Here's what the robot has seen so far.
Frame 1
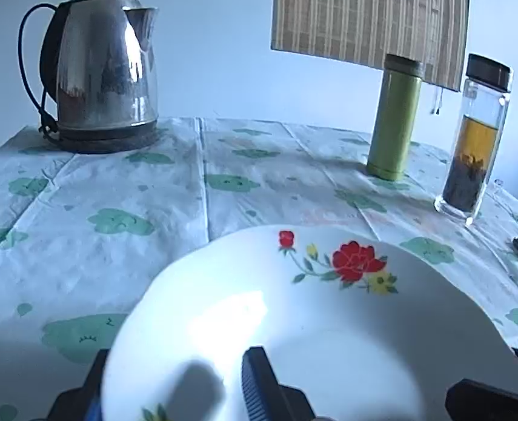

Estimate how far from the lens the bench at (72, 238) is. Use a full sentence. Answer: The estimated depth of the bench at (72, 238) from the camera is 28.7 centimetres.
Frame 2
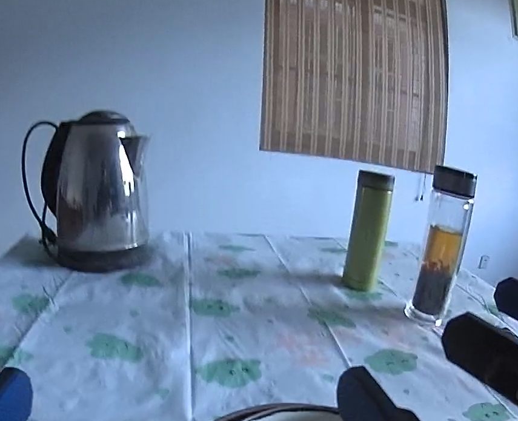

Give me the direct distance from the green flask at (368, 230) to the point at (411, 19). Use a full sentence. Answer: The distance of the green flask at (368, 230) from the point at (411, 19) is about 196.2 centimetres.
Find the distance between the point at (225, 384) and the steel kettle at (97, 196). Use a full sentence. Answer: distance from the point at (225, 384) to the steel kettle at (97, 196) is roughly 35.7 centimetres
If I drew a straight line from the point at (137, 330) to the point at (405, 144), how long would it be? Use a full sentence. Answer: The point at (137, 330) and the point at (405, 144) sit about 201.8 centimetres from each other.
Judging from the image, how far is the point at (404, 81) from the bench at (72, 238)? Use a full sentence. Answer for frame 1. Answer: From the point at (404, 81) to the bench at (72, 238) it is 47.0 centimetres.
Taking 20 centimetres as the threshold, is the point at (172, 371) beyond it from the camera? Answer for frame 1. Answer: no
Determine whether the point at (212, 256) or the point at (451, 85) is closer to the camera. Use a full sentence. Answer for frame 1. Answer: Between the point at (212, 256) and the point at (451, 85), the lens is nearest to the point at (212, 256).
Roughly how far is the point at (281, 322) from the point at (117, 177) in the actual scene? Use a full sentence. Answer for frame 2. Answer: Taking depth into account, the point at (281, 322) and the point at (117, 177) are 32.3 centimetres apart.
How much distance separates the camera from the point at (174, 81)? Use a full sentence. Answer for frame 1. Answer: The z-distance from the camera to the point at (174, 81) is 168.1 centimetres.
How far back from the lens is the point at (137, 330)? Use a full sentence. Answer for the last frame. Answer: From the lens, the point at (137, 330) is about 38.0 centimetres away.
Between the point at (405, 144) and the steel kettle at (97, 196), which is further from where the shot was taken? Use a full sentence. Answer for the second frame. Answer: Measured from the camera, the farther of the steel kettle at (97, 196) and the point at (405, 144) is the point at (405, 144).
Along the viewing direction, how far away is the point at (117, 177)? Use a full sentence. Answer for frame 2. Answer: Along the camera's viewing axis, the point at (117, 177) is 53.8 centimetres out.
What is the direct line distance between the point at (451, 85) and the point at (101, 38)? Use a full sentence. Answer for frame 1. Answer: The distance from the point at (451, 85) to the point at (101, 38) is 208.5 centimetres.
